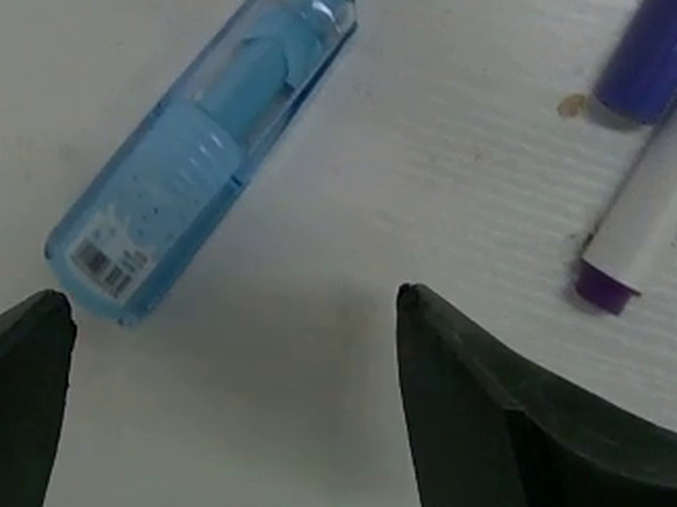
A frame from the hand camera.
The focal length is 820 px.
What is the true 3D distance from the spot at (x=351, y=416) to the spot at (x=71, y=256), in inches? A rough figure will do. Tell me briefly.
Roughly 3 inches in a straight line.
What's the as-the-crow-flies distance from the spot at (x=449, y=424) to the spot at (x=393, y=300), in inches? A rough figure will do. Answer in a sentence.
The distance is about 3 inches.
Looking at this photo, what's the depth of the spot at (x=351, y=416), in inches? A rough figure will do. Answer in a sentence.
The depth is 7 inches.
